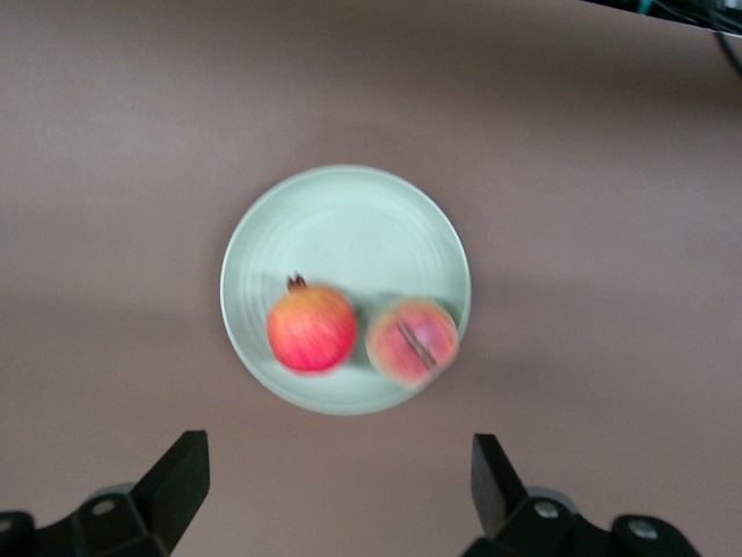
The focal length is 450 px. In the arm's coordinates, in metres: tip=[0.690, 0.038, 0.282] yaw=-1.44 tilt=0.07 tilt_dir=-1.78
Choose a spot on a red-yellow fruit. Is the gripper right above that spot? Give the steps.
Red-yellow fruit: at (310, 324)
Where the gripper would land: (341, 318)
Gap right in the image ≈ -0.026 m
Gap up in the image ≈ -0.003 m
Image right, in the arm's axes = (cos(yaw), sin(yaw)) = (cos(-1.44), sin(-1.44)) = (0.130, -0.991)
Image up, in the arm's axes = (-sin(yaw), cos(yaw)) = (0.991, 0.130)
Move = gap right × image right + gap up × image up = -0.026 × (0.130, -0.991) + (-0.003) × (0.991, 0.130) = (-0.006, 0.025) m
New position = tip + move = (0.690, 0.038) + (-0.006, 0.025) = (0.684, 0.063) m
Distance to move = √((-0.006)² + 0.025²) = 0.026 m
Lined up (within 0.02 m)? 0.026 ≥ 0.02, so no
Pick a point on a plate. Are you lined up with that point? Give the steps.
Plate: at (351, 226)
Where the gripper would land: (341, 318)
Gap right in the image ≈ 0.012 m
Gap up in the image ≈ 0.072 m
Image right, in the arm's axes = (cos(yaw), sin(yaw)) = (cos(-1.44), sin(-1.44)) = (0.130, -0.991)
Image up, in the arm's axes = (-sin(yaw), cos(yaw)) = (0.991, 0.130)
Move = gap right × image right + gap up × image up = 0.012 × (0.130, -0.991) + 0.072 × (0.991, 0.130) = (0.073, -0.003) m
New position = tip + move = (0.690, 0.038) + (0.073, -0.003) = (0.763, 0.035) m
Distance to move = √(0.073² + (-0.003)²) = 0.073 m
Lined up (within 0.02 m)? 0.073 ≥ 0.02, so no
